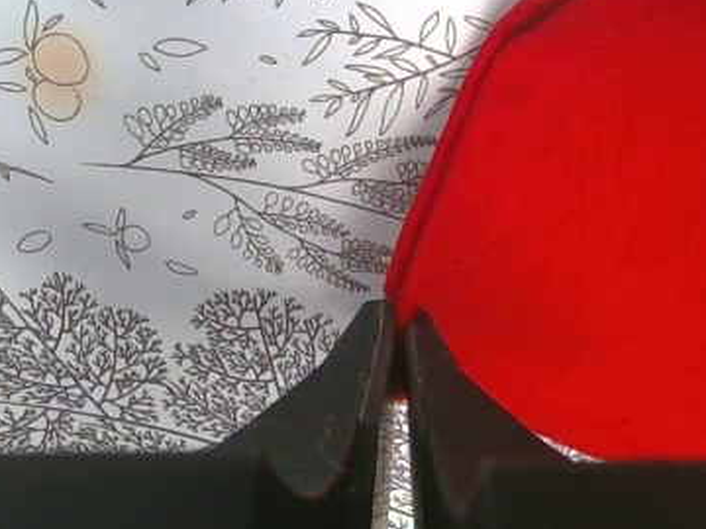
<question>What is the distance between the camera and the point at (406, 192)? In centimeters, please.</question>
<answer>15.3 centimetres, roughly.</answer>
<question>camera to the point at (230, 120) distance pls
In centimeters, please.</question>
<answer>The point at (230, 120) sits about 14.7 centimetres away.</answer>
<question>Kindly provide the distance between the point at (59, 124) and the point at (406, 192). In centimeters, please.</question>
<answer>Best guess: 6.7 centimetres.</answer>
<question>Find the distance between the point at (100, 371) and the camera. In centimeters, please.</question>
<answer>It's about 16.9 centimetres away.</answer>
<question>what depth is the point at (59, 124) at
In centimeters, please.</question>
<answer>I'd estimate 14.8 centimetres.</answer>
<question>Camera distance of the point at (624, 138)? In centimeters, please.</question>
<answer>It's about 14.1 centimetres away.</answer>
